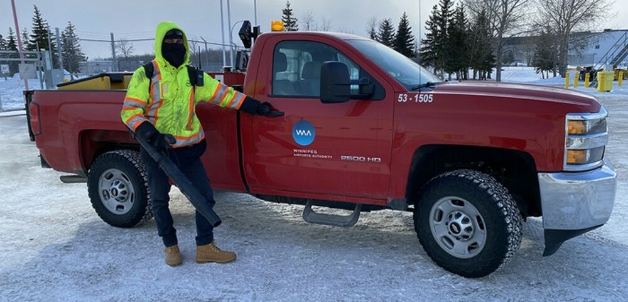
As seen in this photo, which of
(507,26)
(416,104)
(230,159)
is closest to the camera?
(416,104)

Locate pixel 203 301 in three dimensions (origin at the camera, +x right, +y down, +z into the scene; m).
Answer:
(-0.76, 1.03, 3.36)

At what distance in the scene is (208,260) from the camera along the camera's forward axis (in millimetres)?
3992

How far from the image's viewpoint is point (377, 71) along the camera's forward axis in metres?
3.80

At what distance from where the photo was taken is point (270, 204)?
5770 mm

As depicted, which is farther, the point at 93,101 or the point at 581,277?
the point at 93,101

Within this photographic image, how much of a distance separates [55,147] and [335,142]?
123 inches

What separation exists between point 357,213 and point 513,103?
1503 mm

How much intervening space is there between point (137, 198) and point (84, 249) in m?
0.65

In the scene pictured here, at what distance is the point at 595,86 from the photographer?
90.2ft

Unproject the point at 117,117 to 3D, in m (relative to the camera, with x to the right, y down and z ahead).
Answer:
(-1.86, -0.32, 4.63)

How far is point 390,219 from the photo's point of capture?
16.8 ft

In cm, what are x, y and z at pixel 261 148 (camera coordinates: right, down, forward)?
(-45, -2, 417)

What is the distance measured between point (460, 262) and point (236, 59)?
390cm

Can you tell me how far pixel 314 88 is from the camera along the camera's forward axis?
4004 mm

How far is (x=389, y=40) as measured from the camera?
40469mm

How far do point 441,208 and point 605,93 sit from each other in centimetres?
2372

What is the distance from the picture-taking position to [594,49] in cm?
7425

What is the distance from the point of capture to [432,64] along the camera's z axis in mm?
11180

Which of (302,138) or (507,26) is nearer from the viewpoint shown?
(302,138)

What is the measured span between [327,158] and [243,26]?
298cm

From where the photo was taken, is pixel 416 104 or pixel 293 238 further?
pixel 293 238

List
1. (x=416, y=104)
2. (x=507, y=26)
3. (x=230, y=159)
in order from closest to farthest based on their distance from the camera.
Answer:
(x=416, y=104)
(x=230, y=159)
(x=507, y=26)
